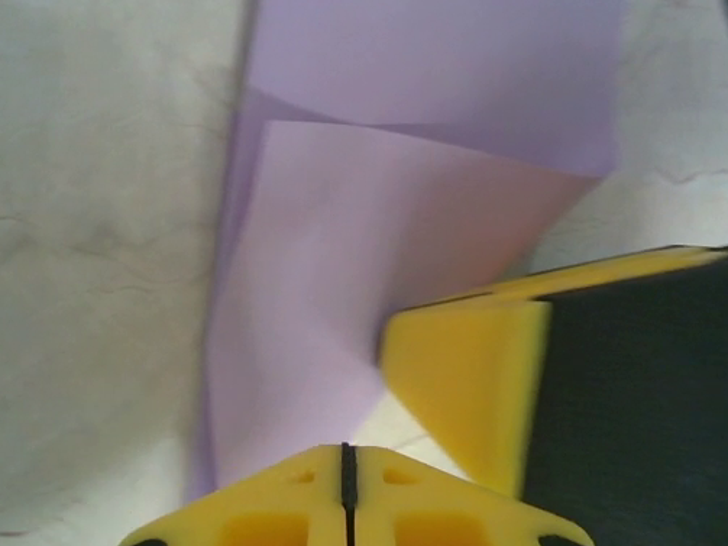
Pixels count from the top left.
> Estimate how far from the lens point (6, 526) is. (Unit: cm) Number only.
8.7
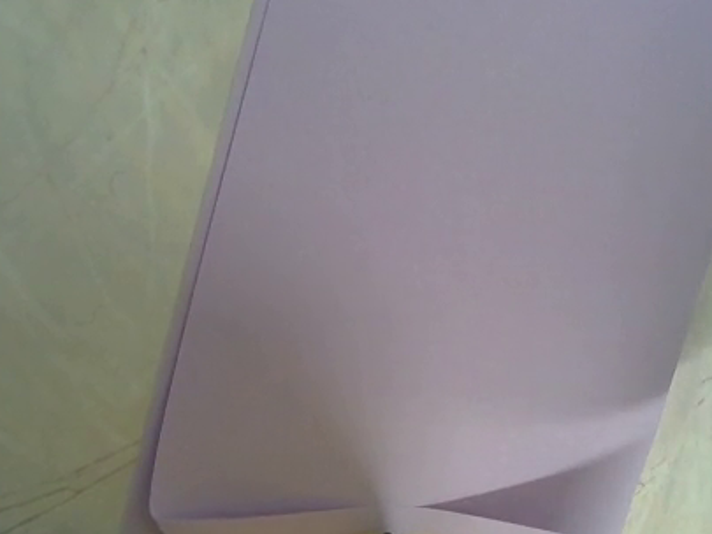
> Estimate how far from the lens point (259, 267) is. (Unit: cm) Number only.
7.3
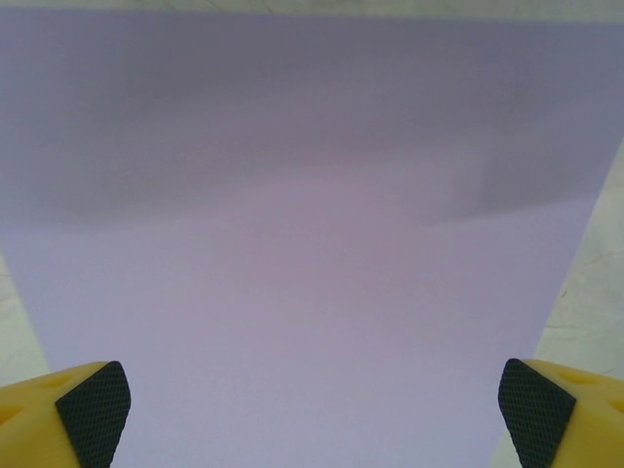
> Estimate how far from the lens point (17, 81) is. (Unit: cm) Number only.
10.5
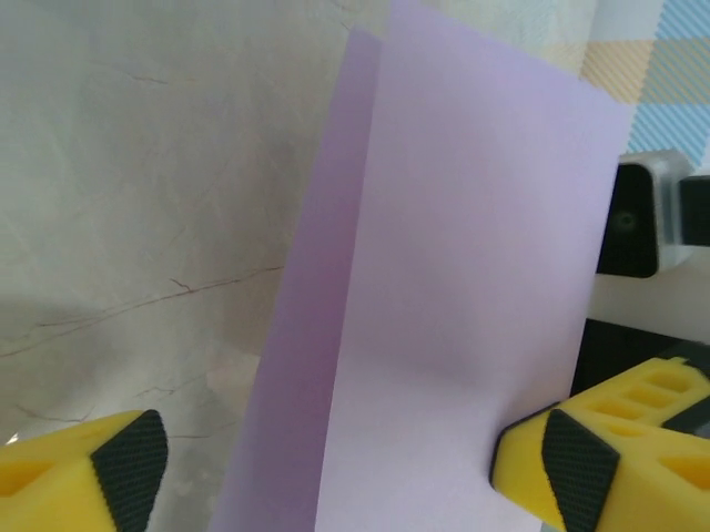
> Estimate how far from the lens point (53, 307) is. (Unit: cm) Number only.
9.1
